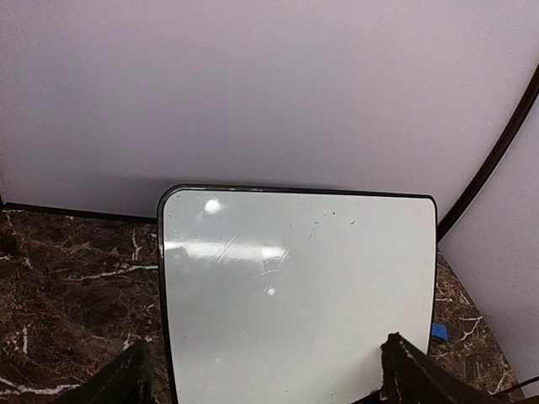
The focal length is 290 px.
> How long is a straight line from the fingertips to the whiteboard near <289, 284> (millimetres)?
210
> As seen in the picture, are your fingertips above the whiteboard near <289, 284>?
no
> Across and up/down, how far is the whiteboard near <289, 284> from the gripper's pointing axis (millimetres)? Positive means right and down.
25, 113
